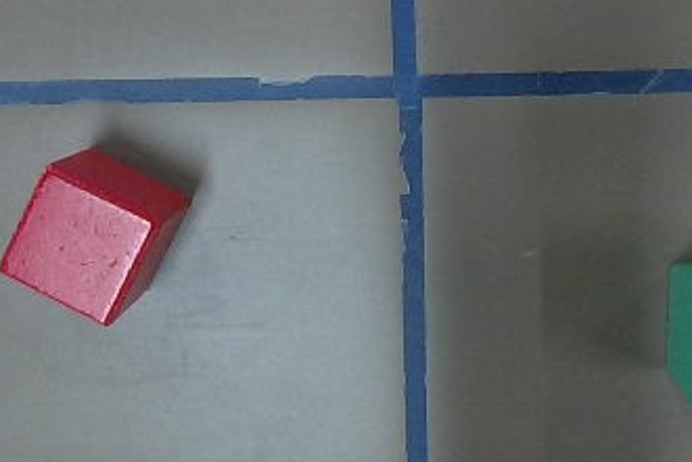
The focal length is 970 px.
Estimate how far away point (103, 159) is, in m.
0.409
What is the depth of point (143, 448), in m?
0.442
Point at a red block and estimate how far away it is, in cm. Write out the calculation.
Pixel: (101, 224)
Opposite edges: (60, 302), (128, 165)
Size in pixels = sqrt((128 - 60)**2 + (302 - 165)**2) = 153 px
Actual size ~ 6.4 cm
Distance from the camera = focal length * actual size / size in pixels = 970 * 6.4 / 153 = 40.6 cm
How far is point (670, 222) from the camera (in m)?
0.420
